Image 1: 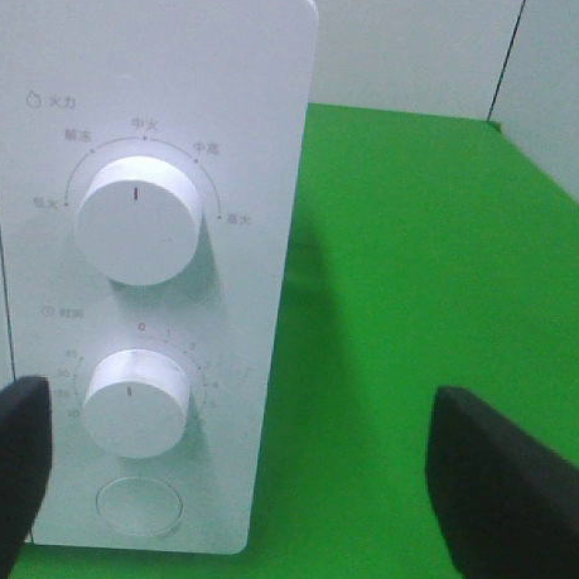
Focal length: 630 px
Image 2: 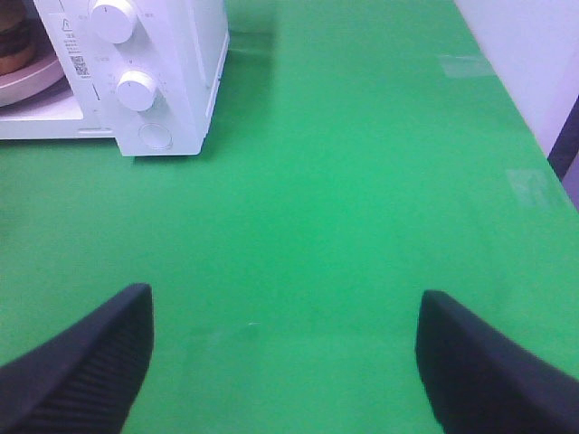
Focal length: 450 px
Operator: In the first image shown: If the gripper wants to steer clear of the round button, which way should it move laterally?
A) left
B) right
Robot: B) right
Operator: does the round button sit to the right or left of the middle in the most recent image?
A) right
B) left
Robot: B) left
